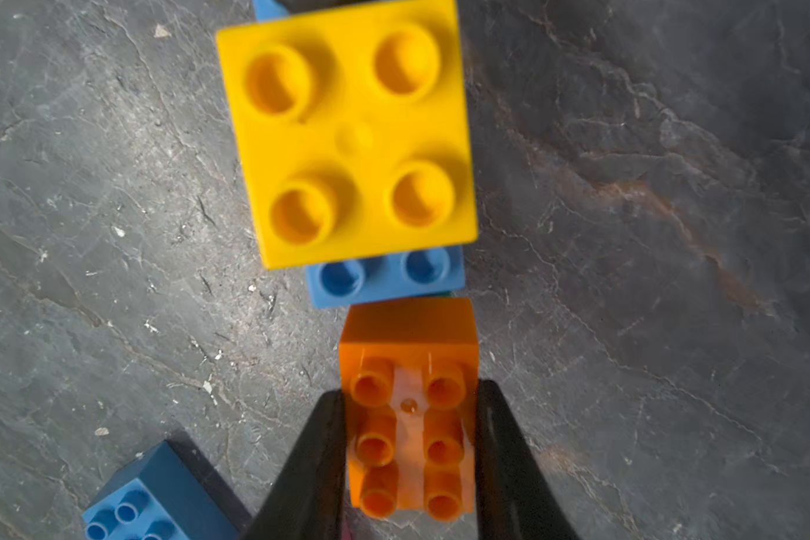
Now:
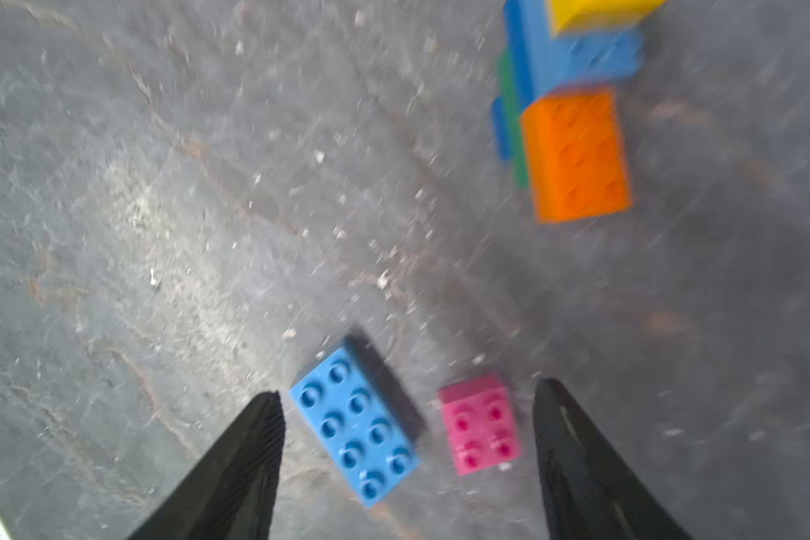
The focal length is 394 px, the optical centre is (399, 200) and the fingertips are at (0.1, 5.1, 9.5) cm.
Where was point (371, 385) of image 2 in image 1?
[175, 516]
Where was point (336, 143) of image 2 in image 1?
[139, 216]
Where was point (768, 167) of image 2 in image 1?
[758, 284]
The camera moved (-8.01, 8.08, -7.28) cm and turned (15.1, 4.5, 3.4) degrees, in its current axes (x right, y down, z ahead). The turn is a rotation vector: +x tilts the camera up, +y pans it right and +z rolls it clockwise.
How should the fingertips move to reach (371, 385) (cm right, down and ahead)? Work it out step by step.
Match in image 1: (175, 516)
Lens distortion: small
Corrected for the turn = (175, 516) rotated by (-15.1, -4.5, -3.4) degrees = (76, 792)
Shift in y = 792 - 385 = 407 px
Pixels from centre = 792 - 200 = 592 px
Depth = (focal length * move down - pixels from centre * move ahead) / shift = (394 * 8.08 - 592 * (-7.28)) / 407 = (3183.52 - (-4309.76)) / 407 = 7493.28 / 407 = 18.4 cm
Right of the camera ~ -1.3 cm
Down from the camera ~ 8.1 cm
From the fingertips = (right, down, depth) - fingertips = (-1.3, 8.1, 18.4) - (0.1, 5.1, 9.5) = (-1.4, 3.0, 8.9) cm
Would closing now pinch that exact spot? no
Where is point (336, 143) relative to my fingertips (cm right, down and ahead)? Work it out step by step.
Match in image 1: (139, 216)
Lens distortion: small
Corrected for the turn = (139, 216) rotated by (-15.1, -4.5, -3.4) degrees = (81, 347)
Shift in x = 81 - 336 = -255 px
Pixels from centre = 81 - 399 = -318 px
Depth = (focal length * move right - pixels from centre * move ahead) / shift = (394 * (-8.01) - (-318) * (-7.28)) / (-255) = (-3155.94 - 2315.04) / (-255) = -5470.98 / (-255) = 21.5 cm
Right of the camera ~ -3.4 cm
Down from the camera ~ -2.9 cm
From the fingertips = (right, down, depth) - fingertips = (-3.4, -2.9, 21.5) - (0.1, 5.1, 9.5) = (-3.5, -8.0, 12.0) cm
Would closing now pinch that exact spot? no
